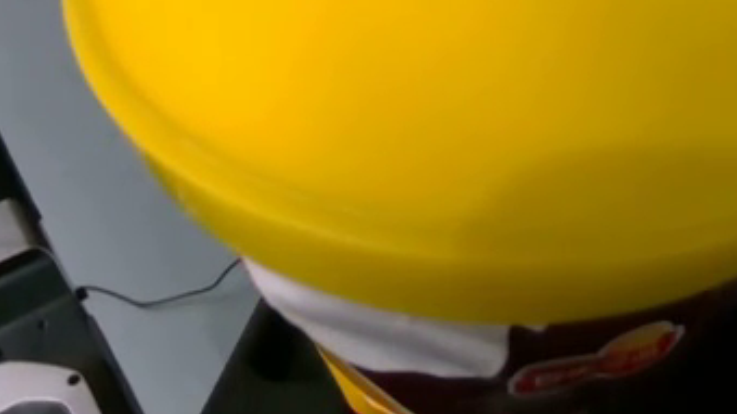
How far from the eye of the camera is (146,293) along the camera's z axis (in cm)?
139.6

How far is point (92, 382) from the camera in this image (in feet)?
1.545

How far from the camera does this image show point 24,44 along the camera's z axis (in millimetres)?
1785

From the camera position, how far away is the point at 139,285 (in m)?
1.409

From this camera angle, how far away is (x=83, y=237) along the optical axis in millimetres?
1484

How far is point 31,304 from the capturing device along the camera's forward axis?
0.504 m
